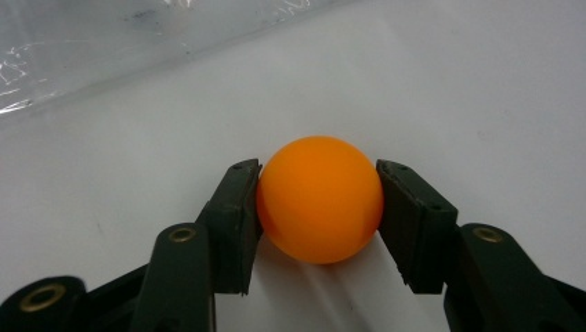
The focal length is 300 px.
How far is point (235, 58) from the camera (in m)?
0.139
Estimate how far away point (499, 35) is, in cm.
16.2
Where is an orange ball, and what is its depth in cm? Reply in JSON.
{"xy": [319, 187], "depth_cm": 7.0}
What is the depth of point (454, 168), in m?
0.126
